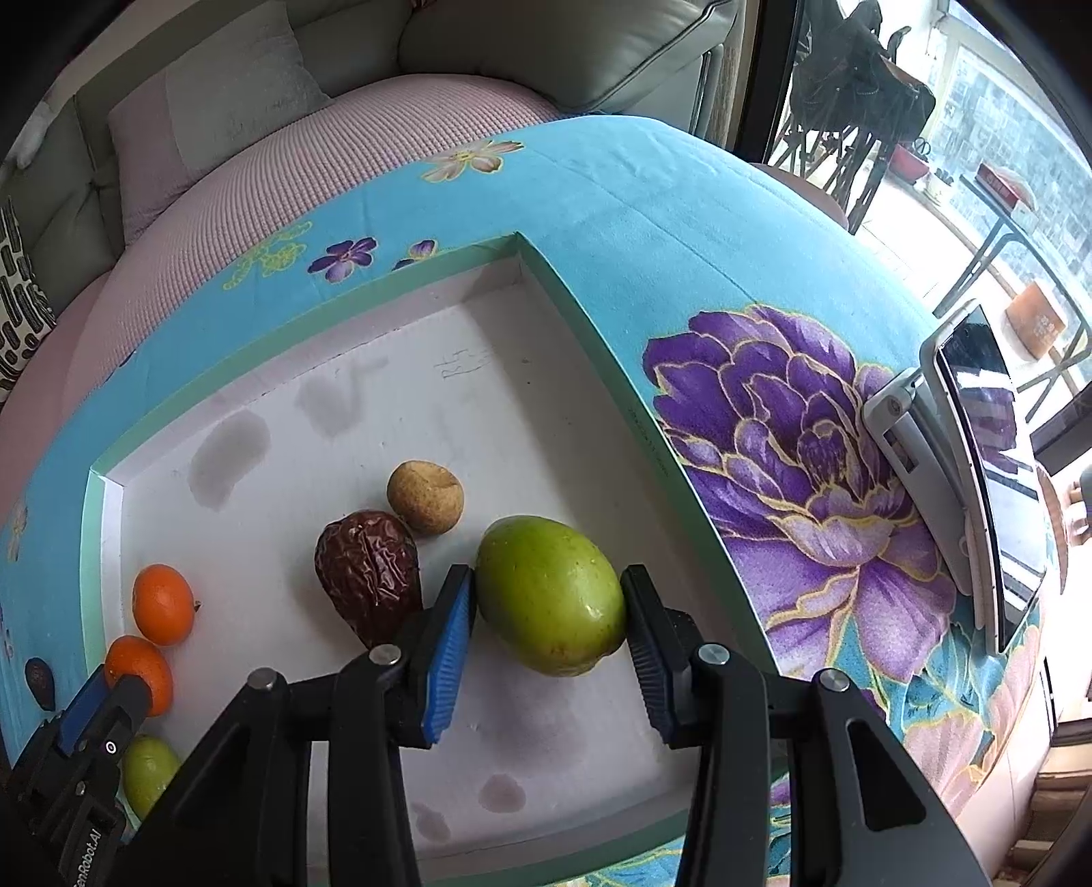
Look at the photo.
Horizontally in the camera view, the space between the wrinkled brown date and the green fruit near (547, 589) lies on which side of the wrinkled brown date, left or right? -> right
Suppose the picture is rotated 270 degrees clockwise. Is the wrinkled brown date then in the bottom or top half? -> bottom
